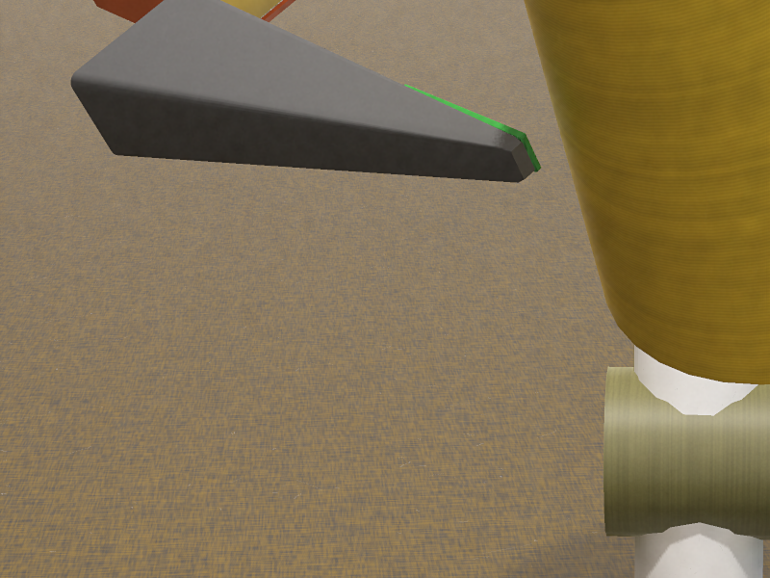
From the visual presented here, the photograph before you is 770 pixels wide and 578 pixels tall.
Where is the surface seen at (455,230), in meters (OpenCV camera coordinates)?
(0.067, -0.055, 2.062)

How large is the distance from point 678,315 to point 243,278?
1521 millimetres

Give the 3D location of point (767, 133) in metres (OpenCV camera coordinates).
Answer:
(0.058, -0.024, 0.330)

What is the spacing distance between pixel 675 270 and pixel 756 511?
0.559 m

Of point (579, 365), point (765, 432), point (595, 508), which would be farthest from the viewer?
point (579, 365)

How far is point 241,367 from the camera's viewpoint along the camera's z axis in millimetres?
1571

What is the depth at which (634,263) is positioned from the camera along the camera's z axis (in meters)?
0.359

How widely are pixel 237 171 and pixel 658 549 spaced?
1562 mm

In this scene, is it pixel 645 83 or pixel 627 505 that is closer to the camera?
pixel 645 83

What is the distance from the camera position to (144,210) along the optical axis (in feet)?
7.244

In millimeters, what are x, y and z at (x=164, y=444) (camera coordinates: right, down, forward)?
(-140, 99, 1383)

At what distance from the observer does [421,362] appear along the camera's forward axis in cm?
157.2

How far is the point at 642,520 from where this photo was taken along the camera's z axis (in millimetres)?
906

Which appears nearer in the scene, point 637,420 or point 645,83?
point 645,83

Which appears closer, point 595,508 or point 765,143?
point 765,143

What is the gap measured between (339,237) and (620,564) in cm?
93.5

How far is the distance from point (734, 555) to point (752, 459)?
4.7 cm

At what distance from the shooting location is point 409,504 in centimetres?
125.2

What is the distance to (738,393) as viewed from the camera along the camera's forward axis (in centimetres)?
89.6

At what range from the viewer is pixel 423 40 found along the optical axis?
12.359 feet

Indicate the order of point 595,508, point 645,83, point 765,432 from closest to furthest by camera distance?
point 645,83, point 765,432, point 595,508

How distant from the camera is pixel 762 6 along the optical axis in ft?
1.046

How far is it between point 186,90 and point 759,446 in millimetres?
538
